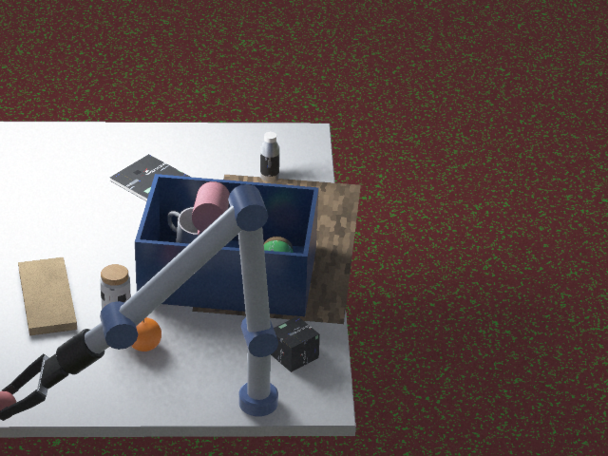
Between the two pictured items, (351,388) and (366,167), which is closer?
(351,388)

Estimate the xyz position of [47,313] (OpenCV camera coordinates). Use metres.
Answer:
(-0.564, 0.187, 3.662)

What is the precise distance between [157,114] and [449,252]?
47.18 inches

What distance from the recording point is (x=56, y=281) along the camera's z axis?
375.0 cm

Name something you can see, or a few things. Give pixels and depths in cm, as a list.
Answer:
- mug (209, 205): 366.0 cm

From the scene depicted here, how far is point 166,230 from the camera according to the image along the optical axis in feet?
12.866

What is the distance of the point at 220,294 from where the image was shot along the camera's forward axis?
3697 millimetres

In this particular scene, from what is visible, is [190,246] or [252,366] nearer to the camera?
[190,246]

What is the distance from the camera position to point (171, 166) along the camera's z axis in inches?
163.02

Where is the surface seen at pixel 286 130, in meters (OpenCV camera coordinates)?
(-0.045, -0.252, 4.306)

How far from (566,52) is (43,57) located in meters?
1.899

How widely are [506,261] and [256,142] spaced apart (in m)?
1.152

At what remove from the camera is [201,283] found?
3.683 m

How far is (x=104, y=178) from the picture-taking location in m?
4.113

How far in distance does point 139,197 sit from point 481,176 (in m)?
1.701

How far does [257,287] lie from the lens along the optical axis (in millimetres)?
3257

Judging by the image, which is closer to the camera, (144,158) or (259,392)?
(259,392)

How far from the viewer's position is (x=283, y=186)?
381.4 centimetres
